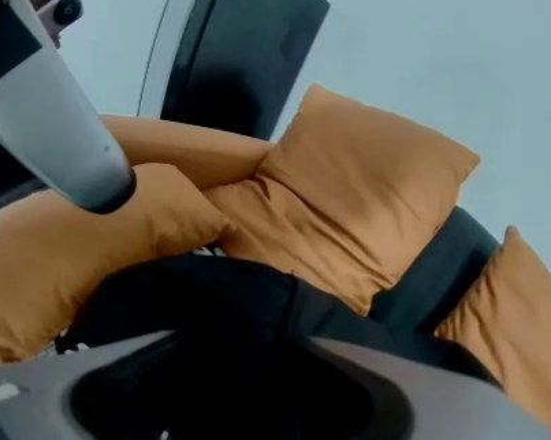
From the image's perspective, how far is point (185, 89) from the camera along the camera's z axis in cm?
45.7

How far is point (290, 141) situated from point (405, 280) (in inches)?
14.01

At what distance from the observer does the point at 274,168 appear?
42.5 cm

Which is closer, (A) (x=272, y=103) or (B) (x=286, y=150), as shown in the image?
(B) (x=286, y=150)

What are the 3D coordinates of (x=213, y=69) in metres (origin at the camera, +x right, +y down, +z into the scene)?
(-0.148, -0.403, 0.468)

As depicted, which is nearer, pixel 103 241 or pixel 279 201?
pixel 103 241

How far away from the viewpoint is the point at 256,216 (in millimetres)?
346

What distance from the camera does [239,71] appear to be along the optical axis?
0.52m

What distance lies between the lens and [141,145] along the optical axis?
0.30 meters

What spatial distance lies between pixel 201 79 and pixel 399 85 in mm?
498

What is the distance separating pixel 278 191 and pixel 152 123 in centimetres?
26.5

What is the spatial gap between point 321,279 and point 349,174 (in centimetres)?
18.1

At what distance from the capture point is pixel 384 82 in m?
0.46

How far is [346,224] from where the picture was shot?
33.1 cm

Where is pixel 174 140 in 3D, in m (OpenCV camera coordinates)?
(-0.182, -0.151, 0.341)

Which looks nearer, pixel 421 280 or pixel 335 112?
pixel 421 280

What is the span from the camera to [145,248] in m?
0.20
